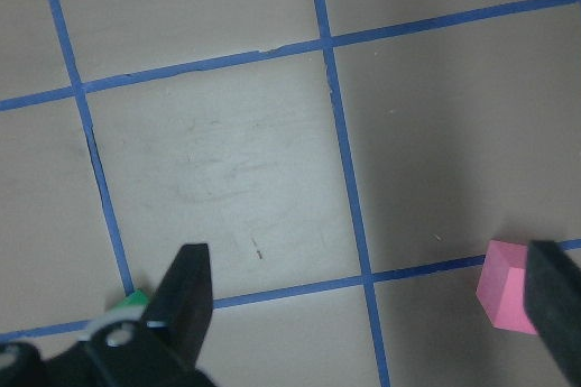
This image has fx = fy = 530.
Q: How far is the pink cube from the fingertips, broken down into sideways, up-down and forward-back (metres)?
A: About 0.133 metres to the right, 0.164 metres down and 0.276 metres forward.
